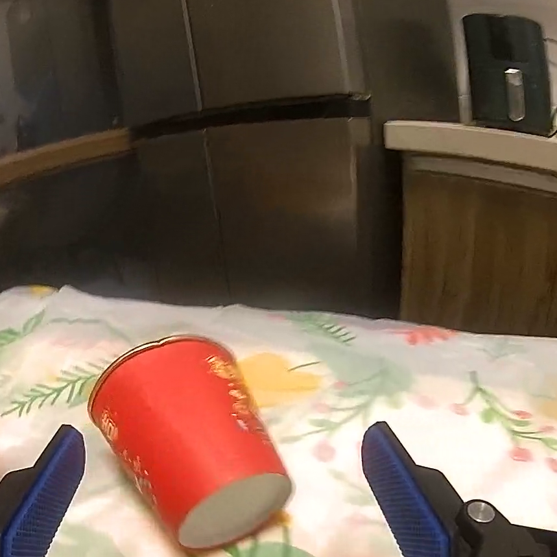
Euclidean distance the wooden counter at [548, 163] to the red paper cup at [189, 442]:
67.0 centimetres
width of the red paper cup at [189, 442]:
5.8 centimetres
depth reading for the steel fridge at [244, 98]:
69.0 centimetres
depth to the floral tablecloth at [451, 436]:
19.5 centimetres
